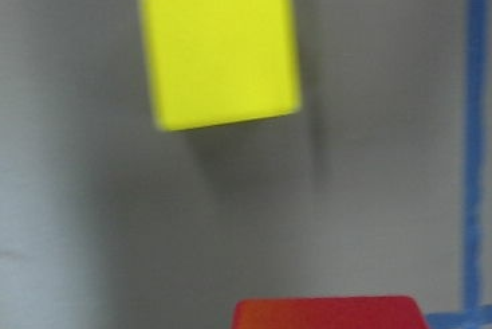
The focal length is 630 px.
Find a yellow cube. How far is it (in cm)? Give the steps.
Position in the image: (220, 40)
Edges: (147, 60), (294, 42)
Size in pixels = √((294 - 147)² + (60 - 42)²) = 148 px
Real size ≈ 5.5 cm
Depth = focal length × real size / size in pixels = 630 × 5.5 / 148 = 23.4 cm
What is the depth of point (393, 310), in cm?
15.6
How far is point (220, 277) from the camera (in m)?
0.30
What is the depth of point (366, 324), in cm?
15.0
